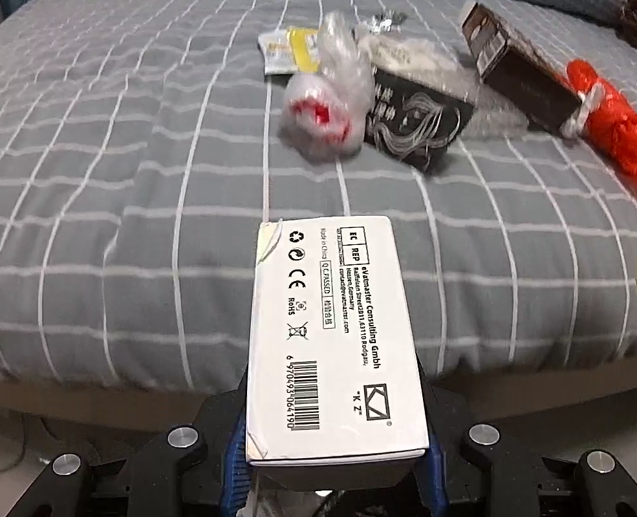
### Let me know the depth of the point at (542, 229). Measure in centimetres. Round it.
Approximately 22 centimeters

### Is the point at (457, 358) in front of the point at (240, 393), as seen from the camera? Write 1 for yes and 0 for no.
0

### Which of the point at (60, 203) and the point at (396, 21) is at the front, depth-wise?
The point at (60, 203)

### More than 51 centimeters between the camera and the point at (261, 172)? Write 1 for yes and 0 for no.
0

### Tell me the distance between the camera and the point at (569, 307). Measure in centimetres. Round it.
Approximately 21 centimeters

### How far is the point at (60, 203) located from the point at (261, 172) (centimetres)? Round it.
Approximately 14 centimeters

